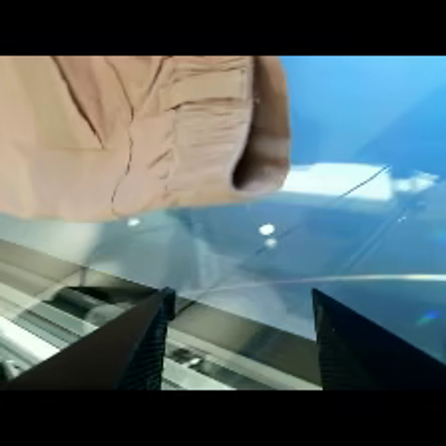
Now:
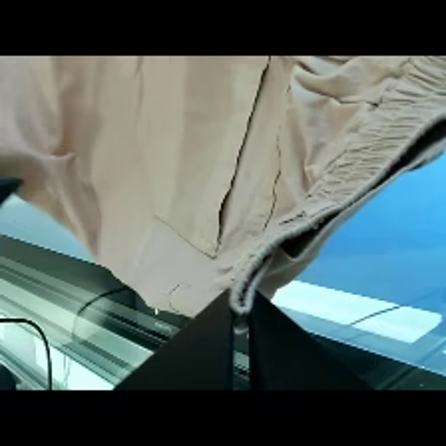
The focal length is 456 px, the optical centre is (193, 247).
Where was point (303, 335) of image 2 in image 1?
on the gripper
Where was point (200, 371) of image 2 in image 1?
on the gripper
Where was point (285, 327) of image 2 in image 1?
on the gripper
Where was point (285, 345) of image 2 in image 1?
on the gripper
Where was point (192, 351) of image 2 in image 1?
on the gripper
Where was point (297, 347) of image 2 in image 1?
on the gripper
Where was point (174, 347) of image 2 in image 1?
on the gripper
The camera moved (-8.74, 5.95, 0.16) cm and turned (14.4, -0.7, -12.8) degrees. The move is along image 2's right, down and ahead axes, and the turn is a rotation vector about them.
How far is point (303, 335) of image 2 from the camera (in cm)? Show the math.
Same point in image 1: it moves with the camera, so can't triangulate
Depth ≈ 12.2 cm
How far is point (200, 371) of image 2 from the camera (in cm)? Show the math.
Same point in image 1: it moves with the camera, so can't triangulate
Depth ≈ 10.3 cm
